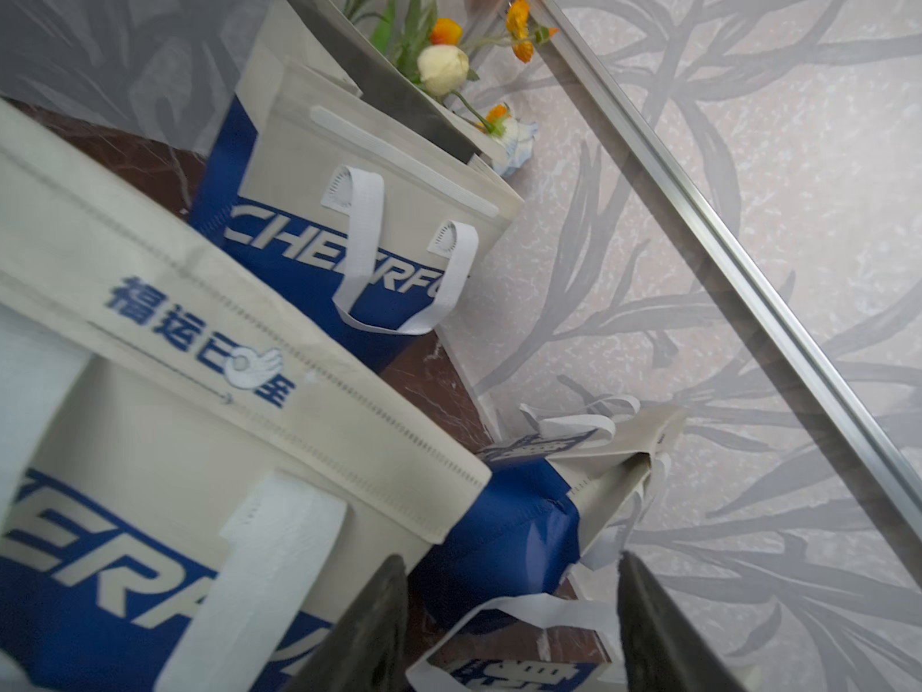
| forward distance from the gripper tips along the approach axis to the bag @ [355, 217] | 0.205 m |
| forward distance from the gripper tips along the approach axis to the white handle @ [282, 529] | 0.028 m |
| in-plane offset from the gripper axis to the bag @ [355, 217] | left by 0.105 m, up by 0.045 m |
| the white handle @ [282, 529] lateral side vs the fingertips | left |
